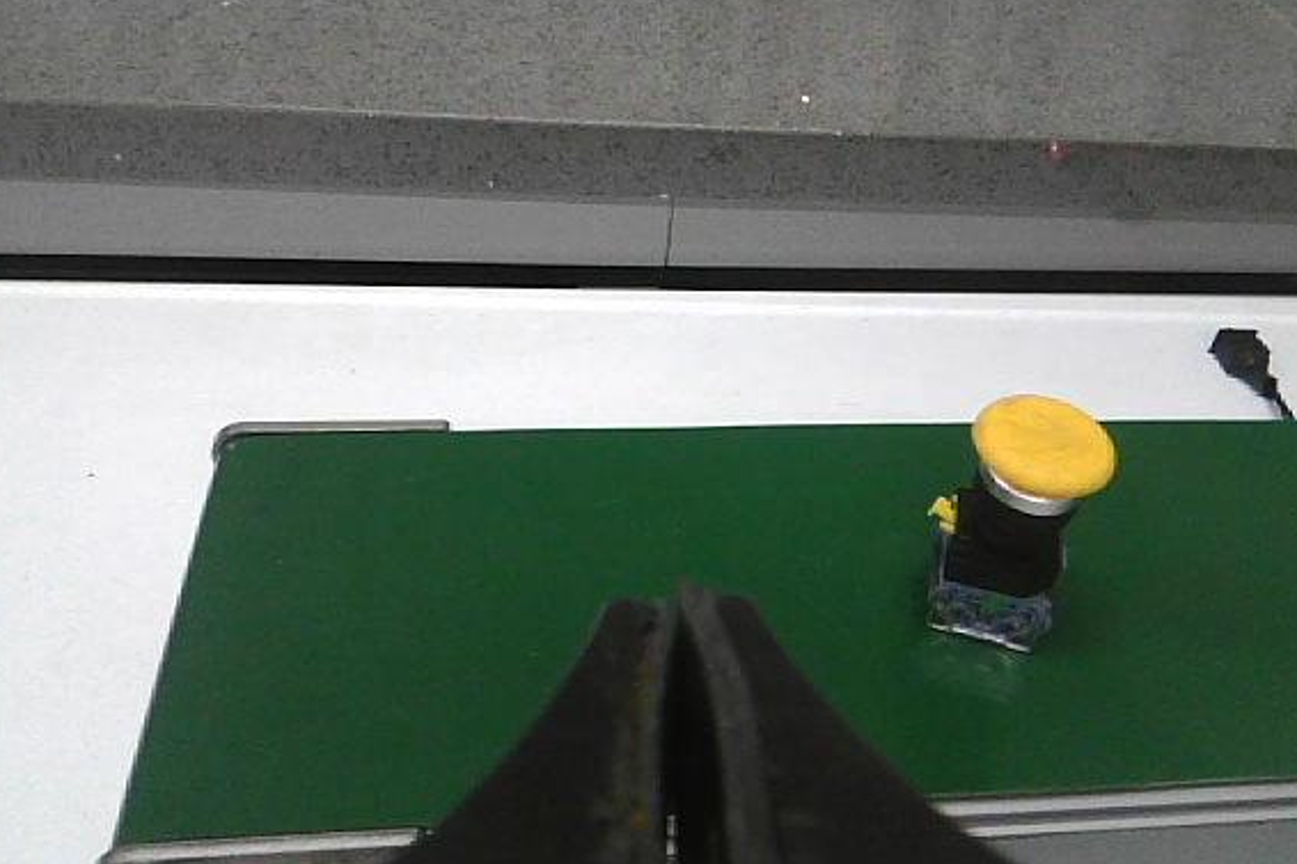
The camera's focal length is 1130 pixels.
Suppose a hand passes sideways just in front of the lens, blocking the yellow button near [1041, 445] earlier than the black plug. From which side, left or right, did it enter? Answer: Left.
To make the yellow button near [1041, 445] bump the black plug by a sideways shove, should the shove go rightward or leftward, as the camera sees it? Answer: Rightward.
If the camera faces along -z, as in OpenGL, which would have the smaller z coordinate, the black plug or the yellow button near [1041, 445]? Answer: The black plug.
